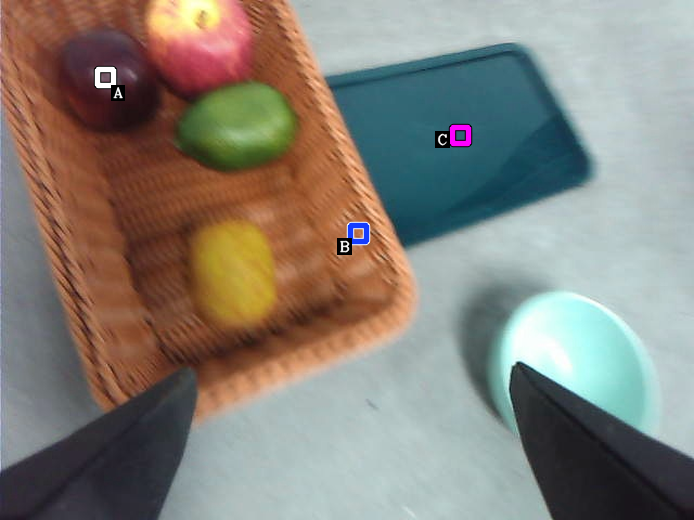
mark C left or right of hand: right
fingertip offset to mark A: 15.5 centimetres to the left / 7.0 centimetres up / 22.1 centimetres forward
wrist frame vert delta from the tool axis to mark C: 2.0 centimetres up
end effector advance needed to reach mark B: 21.9 centimetres
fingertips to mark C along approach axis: 35.6 centimetres
